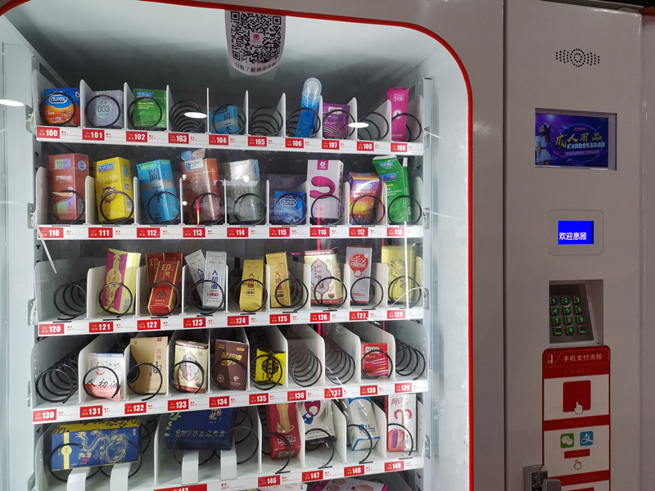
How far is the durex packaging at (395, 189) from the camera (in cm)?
104.8
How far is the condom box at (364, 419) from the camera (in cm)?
118.0
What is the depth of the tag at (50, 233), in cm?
91.1
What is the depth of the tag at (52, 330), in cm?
91.2
